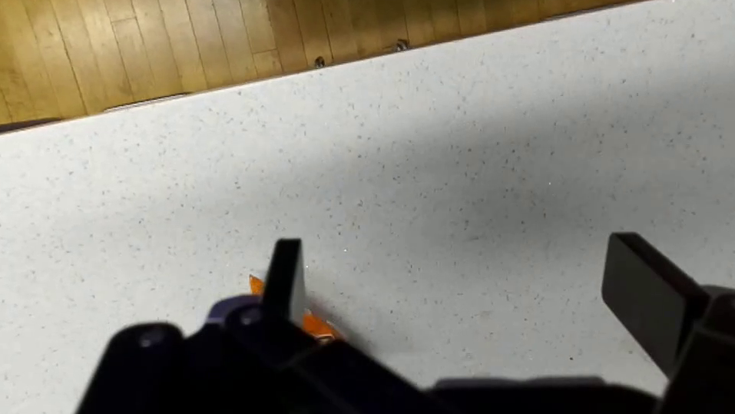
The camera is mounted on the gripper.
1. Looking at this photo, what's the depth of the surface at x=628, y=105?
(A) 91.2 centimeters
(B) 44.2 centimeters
(B) 44.2 centimeters
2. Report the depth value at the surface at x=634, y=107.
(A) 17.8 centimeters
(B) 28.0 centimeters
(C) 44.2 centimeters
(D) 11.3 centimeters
(C) 44.2 centimeters
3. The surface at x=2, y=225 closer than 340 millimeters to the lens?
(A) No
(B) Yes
(A) No
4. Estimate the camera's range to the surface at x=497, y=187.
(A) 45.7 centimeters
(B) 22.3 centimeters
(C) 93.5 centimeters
(A) 45.7 centimeters
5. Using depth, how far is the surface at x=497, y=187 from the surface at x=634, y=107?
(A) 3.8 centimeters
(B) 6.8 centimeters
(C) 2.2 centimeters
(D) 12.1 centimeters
(D) 12.1 centimeters
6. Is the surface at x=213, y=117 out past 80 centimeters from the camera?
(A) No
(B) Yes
(A) No
